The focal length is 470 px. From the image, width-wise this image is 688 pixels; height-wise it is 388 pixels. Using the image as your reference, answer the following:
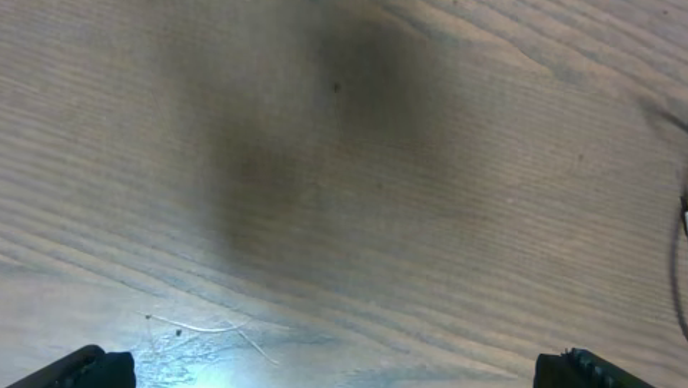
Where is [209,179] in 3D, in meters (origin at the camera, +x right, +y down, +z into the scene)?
(-0.072, -0.008, 0.249)

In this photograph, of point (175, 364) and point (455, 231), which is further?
point (455, 231)

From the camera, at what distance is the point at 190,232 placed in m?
0.244

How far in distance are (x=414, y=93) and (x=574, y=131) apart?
0.103 m

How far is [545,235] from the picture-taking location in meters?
0.275

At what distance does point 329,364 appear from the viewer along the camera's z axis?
24.4cm

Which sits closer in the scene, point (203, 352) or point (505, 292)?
point (203, 352)

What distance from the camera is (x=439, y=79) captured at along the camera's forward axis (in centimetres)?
27.9

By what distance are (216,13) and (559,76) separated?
210 millimetres

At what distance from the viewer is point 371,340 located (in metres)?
0.250

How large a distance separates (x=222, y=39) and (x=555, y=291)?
240 mm

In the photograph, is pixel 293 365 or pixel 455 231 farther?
pixel 455 231

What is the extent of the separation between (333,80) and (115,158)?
0.414ft

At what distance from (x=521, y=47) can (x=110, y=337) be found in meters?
0.286

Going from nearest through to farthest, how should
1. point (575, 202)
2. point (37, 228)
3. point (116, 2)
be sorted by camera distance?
point (37, 228)
point (116, 2)
point (575, 202)

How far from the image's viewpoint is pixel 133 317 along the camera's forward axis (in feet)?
0.763

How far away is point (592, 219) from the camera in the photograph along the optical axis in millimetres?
281

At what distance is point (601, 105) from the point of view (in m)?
0.294

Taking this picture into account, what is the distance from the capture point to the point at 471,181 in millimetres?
272

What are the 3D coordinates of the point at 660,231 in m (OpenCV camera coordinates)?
(0.195, 0.023, 0.287)

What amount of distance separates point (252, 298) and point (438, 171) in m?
0.126

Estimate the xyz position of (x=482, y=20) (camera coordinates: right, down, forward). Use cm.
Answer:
(8.5, -10.6, 29.0)

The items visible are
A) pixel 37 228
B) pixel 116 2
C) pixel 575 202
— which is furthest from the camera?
pixel 575 202
